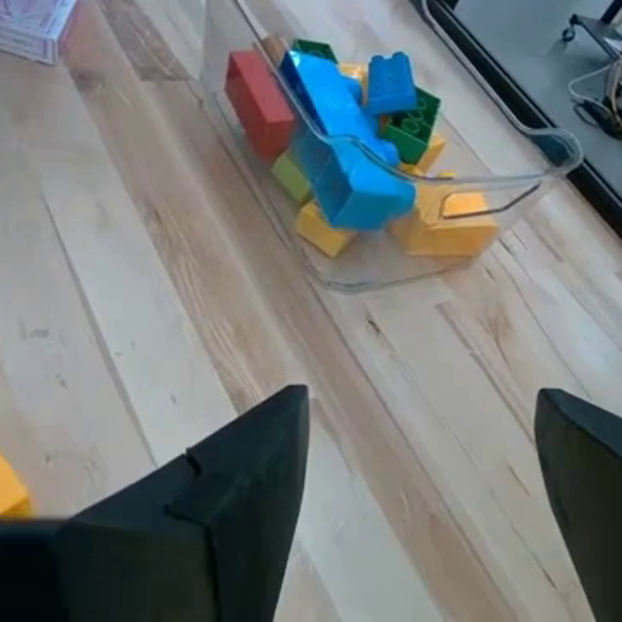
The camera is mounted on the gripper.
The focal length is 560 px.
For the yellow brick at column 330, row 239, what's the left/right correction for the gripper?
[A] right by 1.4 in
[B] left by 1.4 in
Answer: [B] left by 1.4 in
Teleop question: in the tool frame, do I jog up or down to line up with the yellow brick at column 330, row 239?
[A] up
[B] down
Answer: [B] down
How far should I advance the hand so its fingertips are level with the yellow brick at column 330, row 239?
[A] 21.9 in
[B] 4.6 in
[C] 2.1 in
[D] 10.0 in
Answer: [D] 10.0 in
